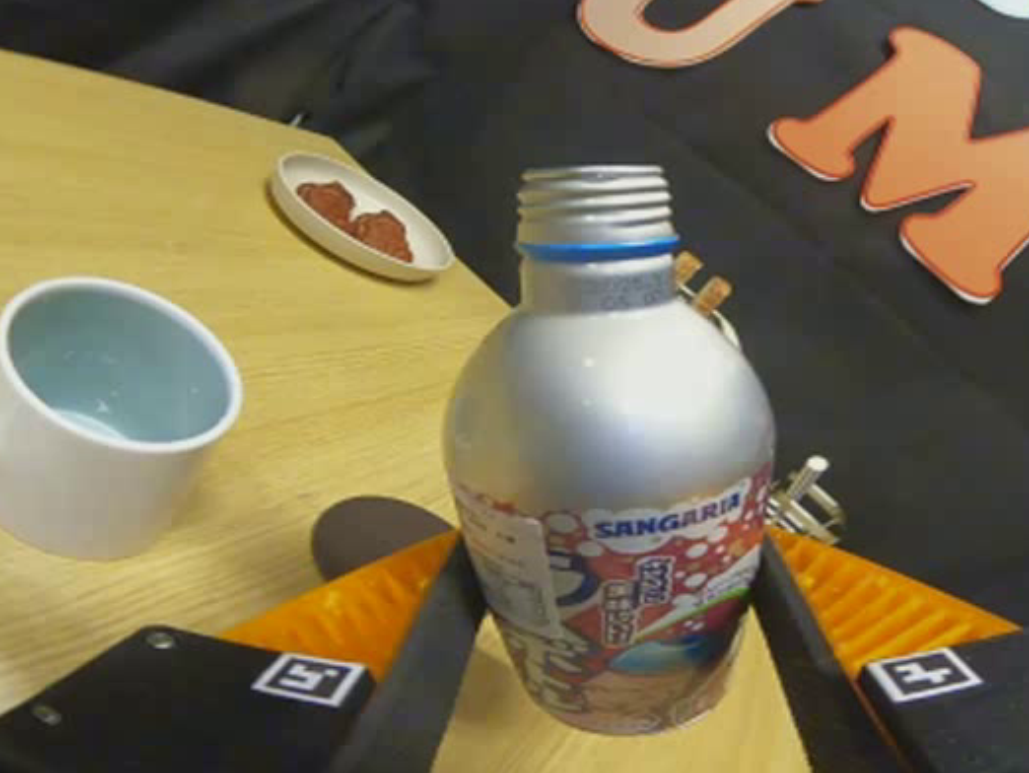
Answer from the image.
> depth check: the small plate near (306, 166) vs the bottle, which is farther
small plate
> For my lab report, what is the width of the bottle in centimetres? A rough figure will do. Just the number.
6
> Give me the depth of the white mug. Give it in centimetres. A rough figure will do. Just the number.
12
